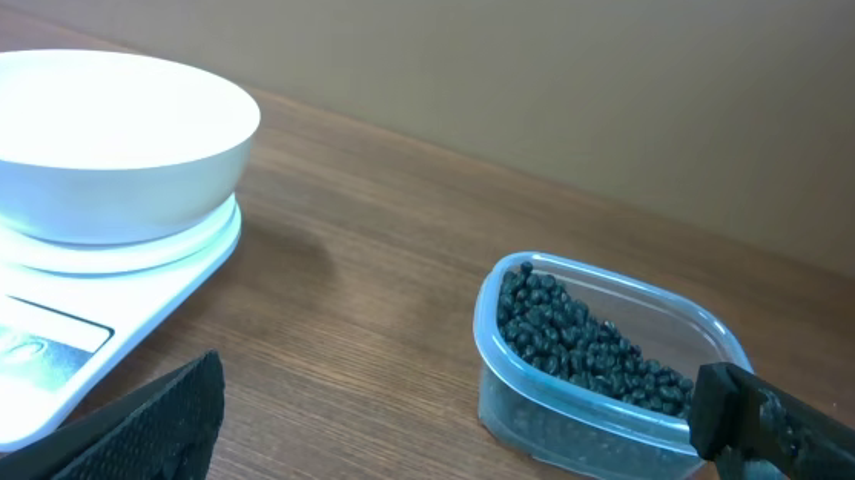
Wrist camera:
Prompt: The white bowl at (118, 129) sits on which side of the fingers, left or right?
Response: left

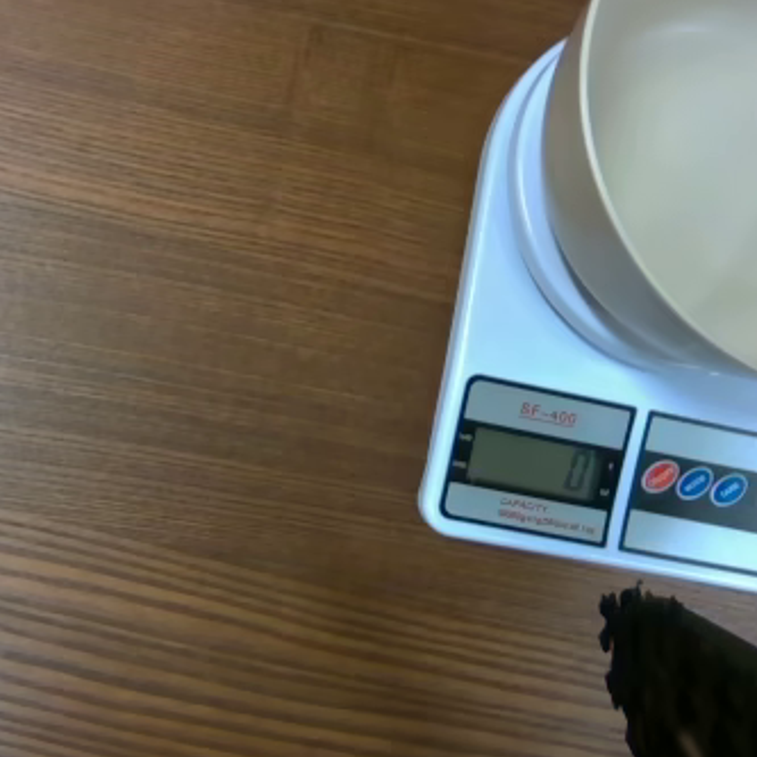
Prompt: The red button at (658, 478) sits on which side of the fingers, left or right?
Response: right

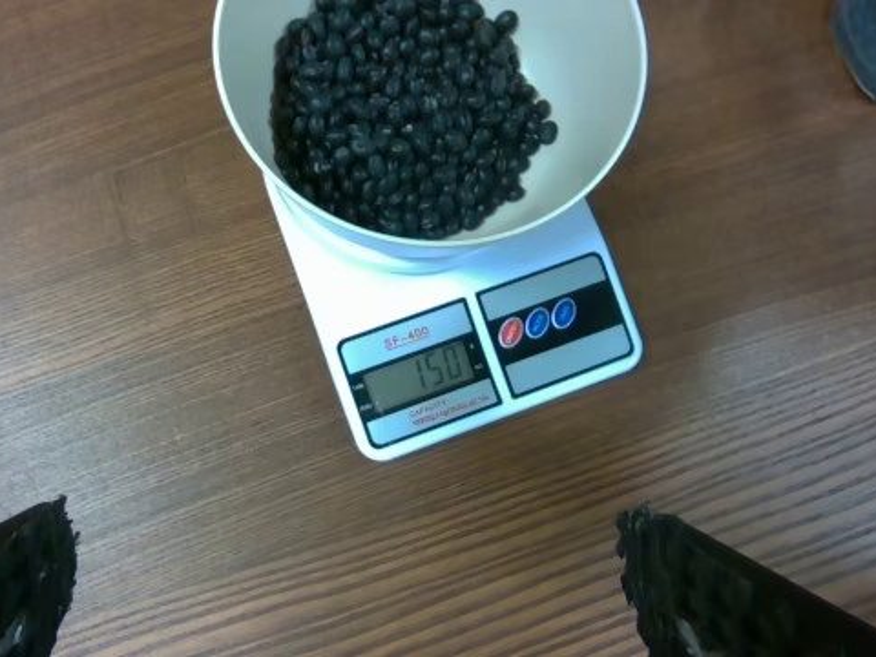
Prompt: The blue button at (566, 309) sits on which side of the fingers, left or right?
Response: right

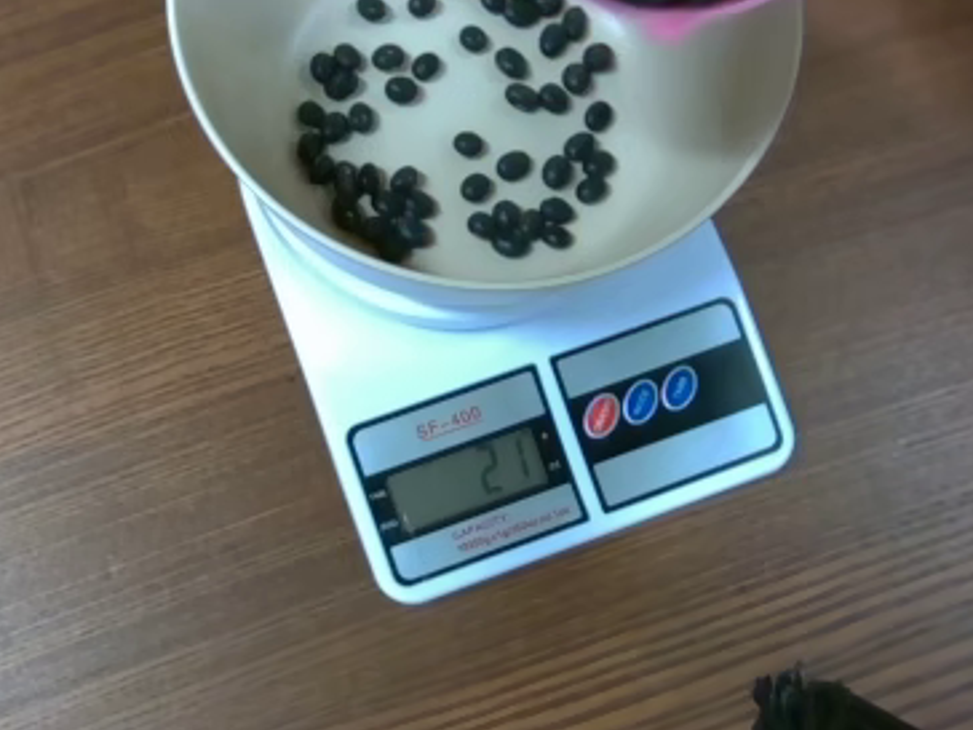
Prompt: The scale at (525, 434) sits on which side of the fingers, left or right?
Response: right

